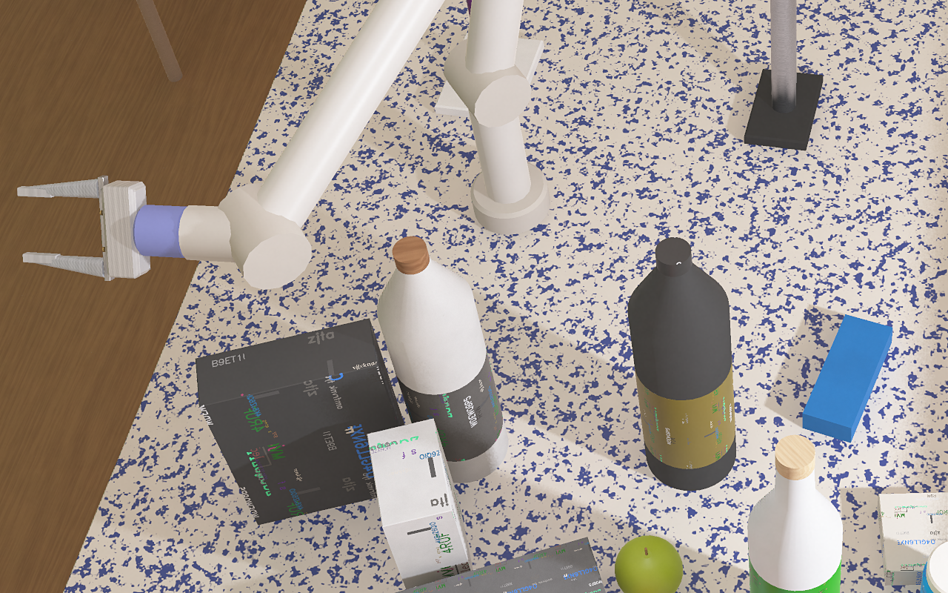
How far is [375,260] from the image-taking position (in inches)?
72.04

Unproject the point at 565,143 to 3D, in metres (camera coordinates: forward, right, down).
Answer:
(1.895, 0.105, -0.175)

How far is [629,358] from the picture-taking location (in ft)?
5.569

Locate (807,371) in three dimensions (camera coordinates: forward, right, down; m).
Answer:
(1.655, 0.334, 0.075)

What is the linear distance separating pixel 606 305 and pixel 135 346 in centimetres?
126.2

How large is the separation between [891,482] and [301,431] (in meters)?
0.557

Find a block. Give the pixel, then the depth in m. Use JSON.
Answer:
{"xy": [847, 378], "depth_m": 1.612}

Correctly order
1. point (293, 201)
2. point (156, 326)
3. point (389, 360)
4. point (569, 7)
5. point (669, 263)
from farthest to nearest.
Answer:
point (156, 326)
point (569, 7)
point (389, 360)
point (293, 201)
point (669, 263)

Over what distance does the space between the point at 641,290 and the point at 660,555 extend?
0.819ft

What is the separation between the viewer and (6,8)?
11.110ft

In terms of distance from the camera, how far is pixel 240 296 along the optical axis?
182.8 centimetres

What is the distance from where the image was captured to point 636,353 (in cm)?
145.7

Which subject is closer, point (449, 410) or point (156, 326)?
point (449, 410)

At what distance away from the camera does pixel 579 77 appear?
195.7cm

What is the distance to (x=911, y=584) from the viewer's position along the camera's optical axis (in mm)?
1495

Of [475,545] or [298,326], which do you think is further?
[298,326]

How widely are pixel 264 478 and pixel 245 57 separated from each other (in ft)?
5.718

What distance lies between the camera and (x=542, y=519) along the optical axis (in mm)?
1597
